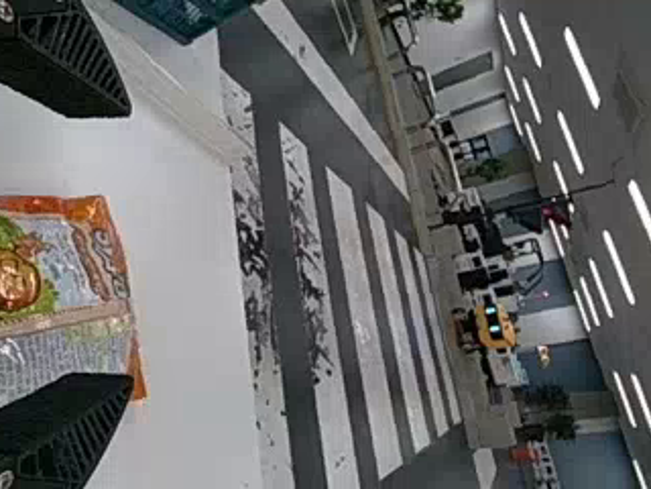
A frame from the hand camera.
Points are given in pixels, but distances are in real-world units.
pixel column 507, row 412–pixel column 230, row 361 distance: 7.65 m
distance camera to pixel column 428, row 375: 4.67 m
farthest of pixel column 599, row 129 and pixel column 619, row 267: Pixel column 619, row 267
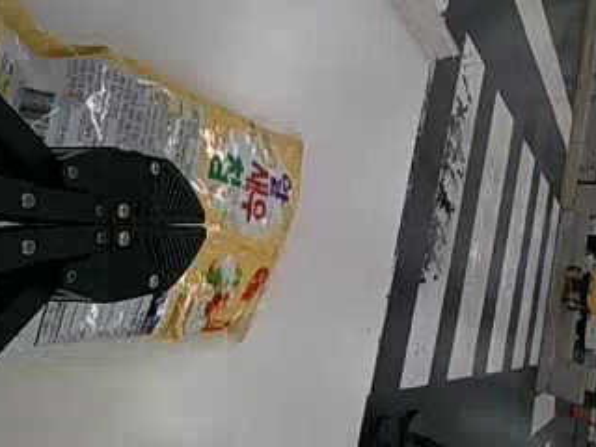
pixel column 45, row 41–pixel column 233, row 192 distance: 0.13 m
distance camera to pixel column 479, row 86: 2.76 m
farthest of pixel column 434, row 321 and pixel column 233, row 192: Pixel column 434, row 321
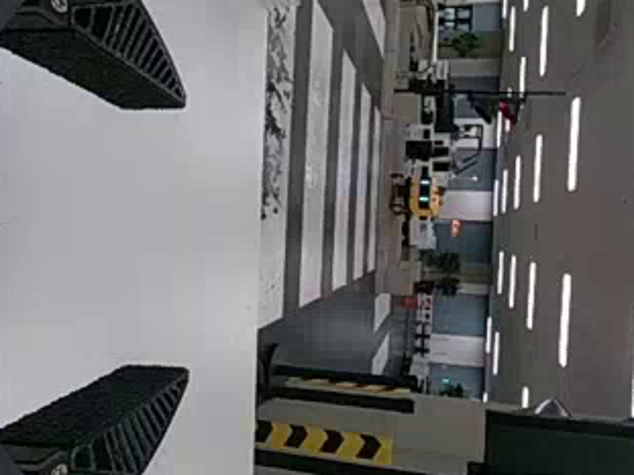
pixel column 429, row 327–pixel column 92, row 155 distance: 12.55 m
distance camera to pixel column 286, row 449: 2.26 m
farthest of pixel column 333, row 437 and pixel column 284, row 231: Pixel column 284, row 231
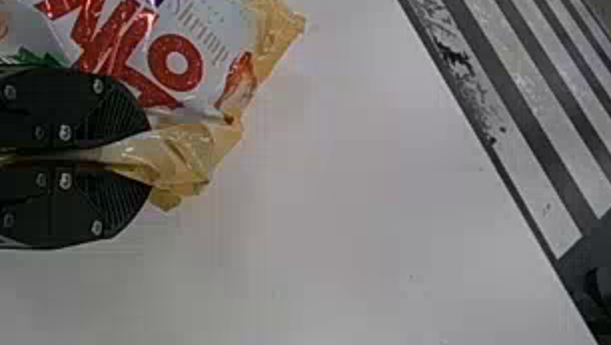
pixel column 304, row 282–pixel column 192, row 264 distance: 0.07 m
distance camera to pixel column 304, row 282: 0.28 m
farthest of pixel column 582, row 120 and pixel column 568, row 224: Pixel column 582, row 120
